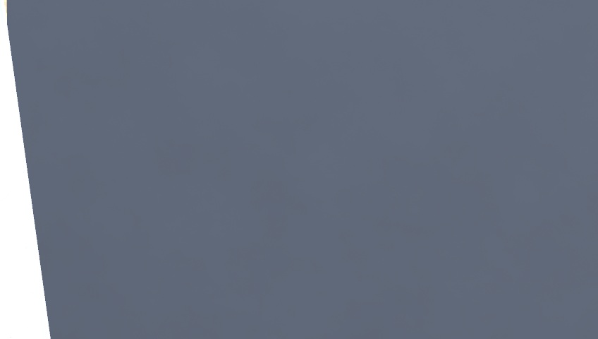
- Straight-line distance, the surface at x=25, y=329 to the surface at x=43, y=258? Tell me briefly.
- roughly 57 centimeters
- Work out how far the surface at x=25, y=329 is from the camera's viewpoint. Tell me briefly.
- Around 83 centimeters.
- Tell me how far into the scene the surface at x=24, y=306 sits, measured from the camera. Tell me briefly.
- It's about 82 centimeters away.
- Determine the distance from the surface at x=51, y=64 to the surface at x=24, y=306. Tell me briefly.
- My estimate is 50 centimeters.
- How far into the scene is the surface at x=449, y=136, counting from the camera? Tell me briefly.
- Maybe 126 centimeters.
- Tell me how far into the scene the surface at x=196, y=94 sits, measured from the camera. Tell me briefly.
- Roughly 129 centimeters.
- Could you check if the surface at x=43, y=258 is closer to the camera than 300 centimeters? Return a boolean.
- true
